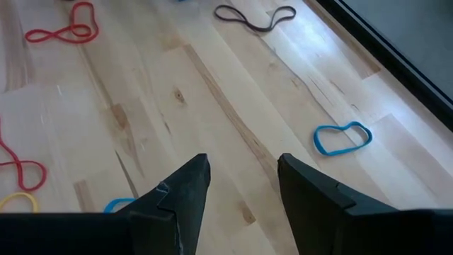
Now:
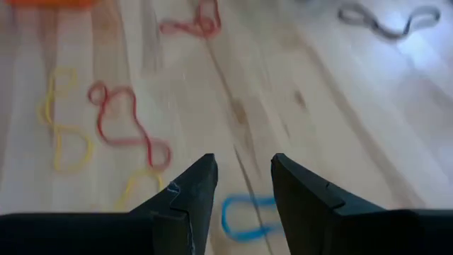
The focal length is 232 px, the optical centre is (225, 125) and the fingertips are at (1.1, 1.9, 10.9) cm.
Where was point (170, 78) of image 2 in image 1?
[42, 91]
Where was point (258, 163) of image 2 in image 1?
[141, 166]
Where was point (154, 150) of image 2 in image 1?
[26, 172]
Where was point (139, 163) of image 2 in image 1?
[7, 188]
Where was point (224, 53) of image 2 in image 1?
[102, 59]
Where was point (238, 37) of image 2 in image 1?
[117, 40]
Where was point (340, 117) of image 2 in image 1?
[217, 108]
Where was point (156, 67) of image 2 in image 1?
[25, 81]
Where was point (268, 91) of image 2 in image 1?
[149, 92]
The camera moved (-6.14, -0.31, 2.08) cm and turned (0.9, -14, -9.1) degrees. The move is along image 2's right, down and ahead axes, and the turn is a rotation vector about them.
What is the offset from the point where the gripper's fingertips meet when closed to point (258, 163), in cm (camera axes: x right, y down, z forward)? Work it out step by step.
In image 1: (141, 166)
Lens distortion: small
Corrected for the turn = (141, 166) rotated by (-0.9, 14, 9.1) degrees = (195, 159)
Parallax in x = 195 − 258 = -63 px
Pixels from centre = 195 − 225 = -30 px
Depth = (focal length × move right − pixels from centre × move ahead) ÷ parallax = (232 × (-6.14) − (-30) × 2.08) ÷ (-63) = (-1424.48 − (-62.4)) ÷ (-63) = -1362.08 ÷ (-63) = 21.6 cm
Right of the camera = (x − centre x) × depth ÷ focal length = (258 − 225) × 21.6 ÷ 232 = 3.1 cm
Down from the camera = (y − centre y) × depth ÷ focal length = (163 − 125) × 21.6 ÷ 232 = 3.5 cm
Offset = (right, down, depth) − fingertips = (3.1, 3.5, 21.6) − (1.1, 1.9, 10.9) = (2.0, 1.6, 10.7) cm
If I closed now, would that point be between the fingertips? no
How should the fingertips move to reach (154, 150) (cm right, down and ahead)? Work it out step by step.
In image 1: (26, 172)
Lens distortion: small
Corrected for the turn = (26, 172) rotated by (-0.9, 14, 9.1) degrees = (104, 145)
Parallax in x = 104 − 154 = -50 px
Pixels from centre = 104 − 225 = -121 px
Depth = (focal length × move right − pixels from centre × move ahead) ÷ parallax = (232 × (-6.14) − (-121) × 2.08) ÷ (-50) = (-1424.48 − (-251.68)) ÷ (-50) = -1172.8 ÷ (-50) = 23.5 cm
Right of the camera = (x − centre x) × depth ÷ focal length = (154 − 225) × 23.5 ÷ 232 = -7.2 cm
Down from the camera = (y − centre y) × depth ÷ focal length = (150 − 125) × 23.5 ÷ 232 = 2.5 cm
Offset = (right, down, depth) − fingertips = (-7.2, 2.5, 23.5) − (1.1, 1.9, 10.9) = (-8.3, 0.6, 12.6) cm
If I closed now, would that point be between the fingertips? no
